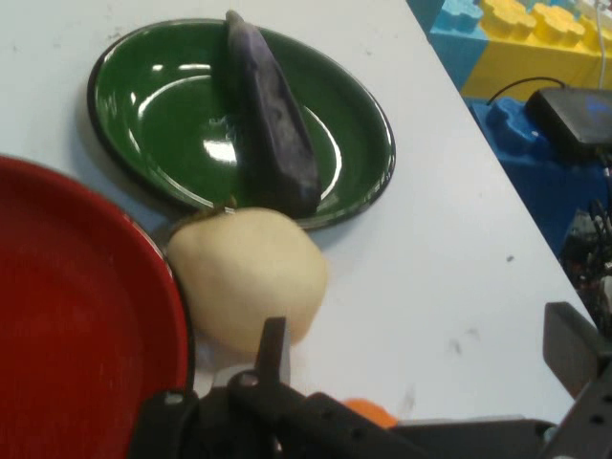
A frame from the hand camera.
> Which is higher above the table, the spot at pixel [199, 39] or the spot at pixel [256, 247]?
the spot at pixel [256, 247]
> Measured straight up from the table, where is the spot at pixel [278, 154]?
3.8 cm
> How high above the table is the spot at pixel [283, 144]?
3.9 cm
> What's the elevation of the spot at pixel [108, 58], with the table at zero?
3.3 cm
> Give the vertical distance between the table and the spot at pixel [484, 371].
0.0 cm
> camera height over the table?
28.9 cm
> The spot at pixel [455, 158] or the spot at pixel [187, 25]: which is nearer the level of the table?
the spot at pixel [455, 158]
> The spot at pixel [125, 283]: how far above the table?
2.1 cm
